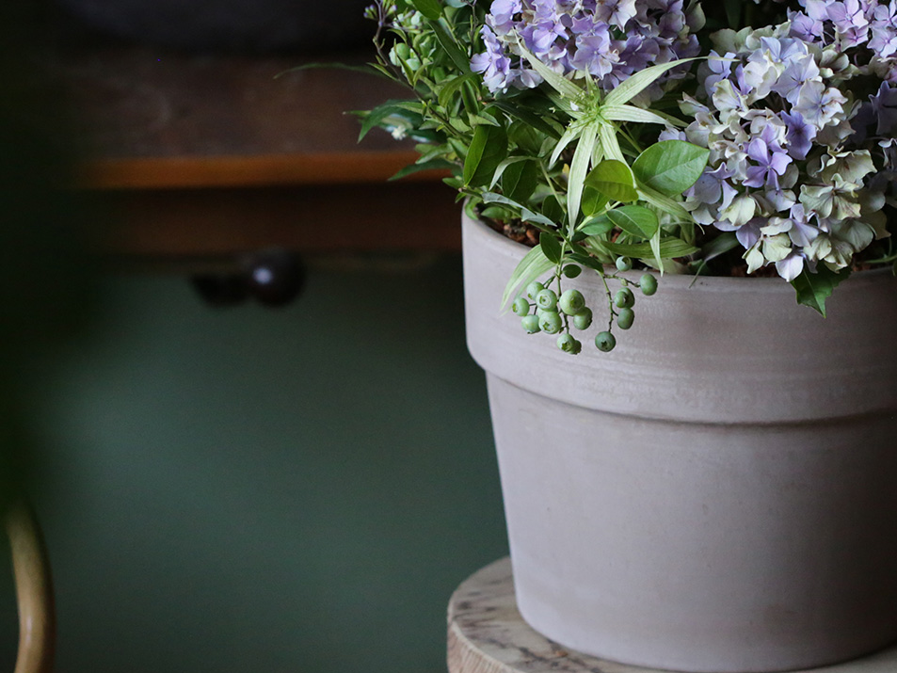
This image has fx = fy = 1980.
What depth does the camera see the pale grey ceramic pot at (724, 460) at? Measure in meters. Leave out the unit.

1.02

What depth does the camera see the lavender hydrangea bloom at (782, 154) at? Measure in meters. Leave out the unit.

0.94

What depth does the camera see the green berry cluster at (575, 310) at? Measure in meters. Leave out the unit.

0.95

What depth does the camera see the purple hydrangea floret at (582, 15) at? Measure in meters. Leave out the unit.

0.95

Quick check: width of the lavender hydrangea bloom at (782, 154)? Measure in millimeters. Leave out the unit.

86

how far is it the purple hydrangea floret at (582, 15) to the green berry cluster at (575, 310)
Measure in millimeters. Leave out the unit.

141

